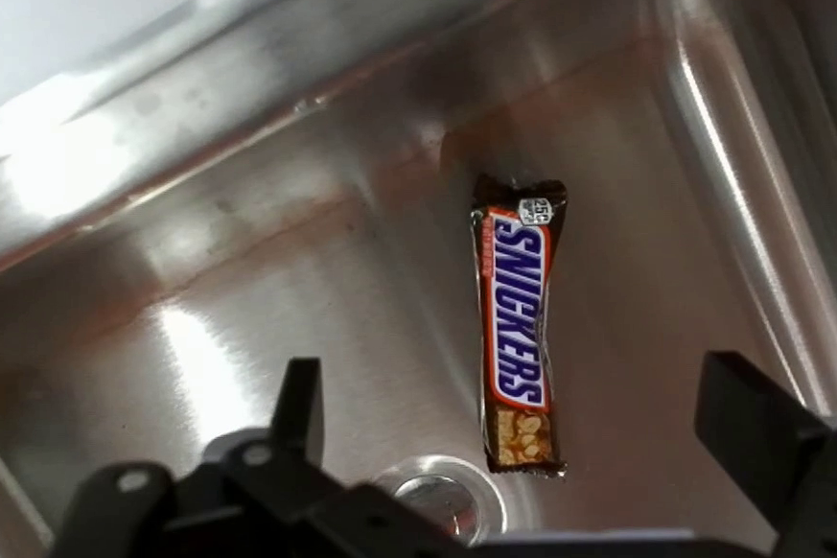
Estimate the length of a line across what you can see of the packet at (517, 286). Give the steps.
Physical size ≈ 12.2 cm
Endpoints: (517, 472), (518, 186)
Size in the image = √((518 − 517)² + (472 − 186)²) = 286 px
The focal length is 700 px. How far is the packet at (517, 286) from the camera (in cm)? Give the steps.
Distance from the camera = focal length × physical size ÷ size in the image = 700 × 12.2 ÷ 286 = 29.9 cm
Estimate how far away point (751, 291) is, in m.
0.288
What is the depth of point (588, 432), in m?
0.309
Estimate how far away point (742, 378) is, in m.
0.143
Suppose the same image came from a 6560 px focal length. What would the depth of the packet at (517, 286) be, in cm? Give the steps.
Distance from the camera = focal length × physical size ÷ size in the image = 6560 × 12.2 ÷ 286 = 279.8 cm
